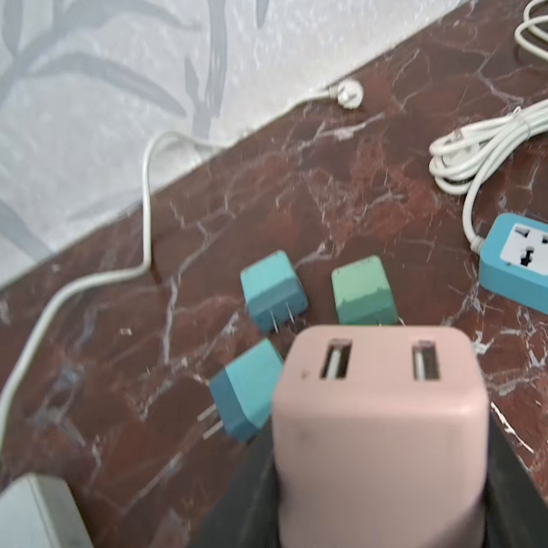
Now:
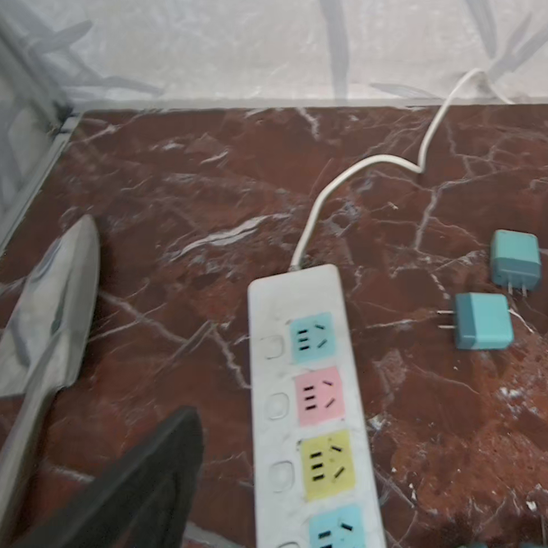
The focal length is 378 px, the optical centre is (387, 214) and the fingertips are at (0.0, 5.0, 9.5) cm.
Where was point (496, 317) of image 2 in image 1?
[262, 370]
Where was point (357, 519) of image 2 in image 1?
out of view
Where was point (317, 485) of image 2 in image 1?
out of view
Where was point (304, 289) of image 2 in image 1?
out of view
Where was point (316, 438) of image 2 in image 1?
out of view
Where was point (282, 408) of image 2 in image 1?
out of view
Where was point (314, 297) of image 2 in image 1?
[5, 544]
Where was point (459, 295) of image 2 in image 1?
[214, 380]
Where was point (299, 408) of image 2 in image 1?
out of view
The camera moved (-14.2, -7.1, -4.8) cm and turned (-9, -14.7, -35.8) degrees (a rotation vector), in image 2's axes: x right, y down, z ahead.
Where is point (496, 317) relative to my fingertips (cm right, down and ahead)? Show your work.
Match in image 1: (262, 370)
Lens distortion: small
Without the rotation = (262, 370) rotated by (9, 14.7, 35.8) degrees = (317, 236)
Disparity in x = 317 − 496 = -179 px
Pixels from centre = 317 − 387 = -70 px
Depth = (focal length × move right − pixels from centre × move ahead) ÷ disparity = (378 × (-14.2) − (-70) × (-4.8)) ÷ (-179) = (-5367.6 − 336) ÷ (-179) = -5703.6 ÷ (-179) = 31.9 cm
Right of the camera ≈ 9.2 cm
Down from the camera ≈ 8.1 cm
From the fingertips = (right, down, depth) − fingertips = (9.2, 8.1, 31.9) − (0.0, 5.0, 9.5) = (9.2, 3.1, 22.4) cm
Between the fingers? no
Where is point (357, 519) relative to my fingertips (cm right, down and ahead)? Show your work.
Match in image 1: out of view, so can't triangulate
Estimated depth ≈ 24.5 cm
Right of the camera ≈ -2.0 cm
Down from the camera ≈ 18.5 cm
From the fingertips = (right, down, depth) − fingertips = (-2.0, 18.5, 24.5) − (0.0, 5.0, 9.5) = (-2.0, 13.5, 15.0) cm
Between the fingers? no
